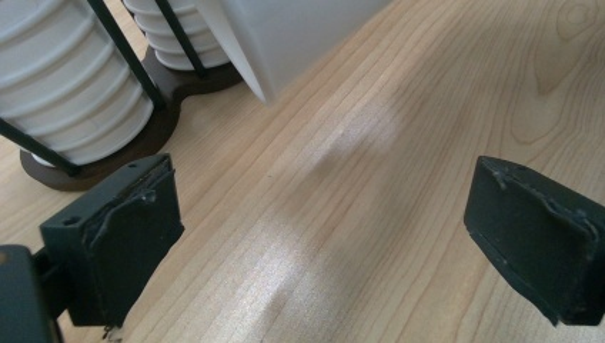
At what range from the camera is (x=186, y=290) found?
151mm

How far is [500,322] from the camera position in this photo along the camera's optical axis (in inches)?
4.98

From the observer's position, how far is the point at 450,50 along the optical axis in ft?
0.712

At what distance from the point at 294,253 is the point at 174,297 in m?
0.062

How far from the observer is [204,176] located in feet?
0.612

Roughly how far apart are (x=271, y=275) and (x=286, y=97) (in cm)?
11.9

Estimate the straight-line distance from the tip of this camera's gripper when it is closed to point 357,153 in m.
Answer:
0.078

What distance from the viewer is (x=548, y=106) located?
18.0 cm

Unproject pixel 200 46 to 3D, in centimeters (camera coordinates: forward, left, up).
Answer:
(20.5, 6.8, 8.3)

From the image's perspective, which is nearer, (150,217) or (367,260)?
(150,217)

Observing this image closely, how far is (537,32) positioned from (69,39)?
0.286 m

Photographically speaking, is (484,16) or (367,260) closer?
(367,260)

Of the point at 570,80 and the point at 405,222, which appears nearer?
the point at 405,222

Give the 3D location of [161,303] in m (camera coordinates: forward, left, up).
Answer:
(0.149, 0.068, -0.064)

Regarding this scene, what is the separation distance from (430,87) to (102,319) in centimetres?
20.4

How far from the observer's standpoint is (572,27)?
0.698 ft

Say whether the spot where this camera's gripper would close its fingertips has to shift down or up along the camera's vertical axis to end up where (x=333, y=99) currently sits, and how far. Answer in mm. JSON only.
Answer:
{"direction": "up", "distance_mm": 43}

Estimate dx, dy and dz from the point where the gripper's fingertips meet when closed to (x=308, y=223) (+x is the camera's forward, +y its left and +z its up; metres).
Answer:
(0.054, 0.001, -0.032)

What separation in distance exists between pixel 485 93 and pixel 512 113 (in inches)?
0.81

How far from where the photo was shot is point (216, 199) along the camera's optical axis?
0.580ft

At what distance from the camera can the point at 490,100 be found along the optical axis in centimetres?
18.8

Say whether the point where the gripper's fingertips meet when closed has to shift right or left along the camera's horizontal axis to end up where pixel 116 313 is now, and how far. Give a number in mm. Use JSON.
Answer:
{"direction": "left", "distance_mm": 45}

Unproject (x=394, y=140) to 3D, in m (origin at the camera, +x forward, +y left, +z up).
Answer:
(0.182, -0.054, 0.018)

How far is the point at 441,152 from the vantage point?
0.569ft

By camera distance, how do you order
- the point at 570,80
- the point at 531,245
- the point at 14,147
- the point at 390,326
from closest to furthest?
1. the point at 531,245
2. the point at 390,326
3. the point at 570,80
4. the point at 14,147

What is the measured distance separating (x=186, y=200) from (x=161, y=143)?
0.161ft

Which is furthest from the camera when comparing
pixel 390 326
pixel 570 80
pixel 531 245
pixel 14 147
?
pixel 14 147
